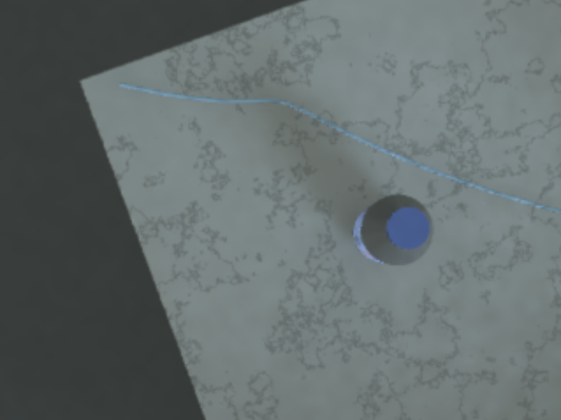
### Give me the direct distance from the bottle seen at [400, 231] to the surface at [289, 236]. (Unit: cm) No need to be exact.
20 centimeters

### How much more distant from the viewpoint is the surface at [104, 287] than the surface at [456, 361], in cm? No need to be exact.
74 centimeters

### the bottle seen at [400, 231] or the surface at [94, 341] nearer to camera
the bottle seen at [400, 231]

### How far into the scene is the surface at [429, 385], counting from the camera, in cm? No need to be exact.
58 centimeters

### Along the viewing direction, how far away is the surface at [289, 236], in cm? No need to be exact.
60 centimeters

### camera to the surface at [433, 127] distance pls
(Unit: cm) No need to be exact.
60 centimeters

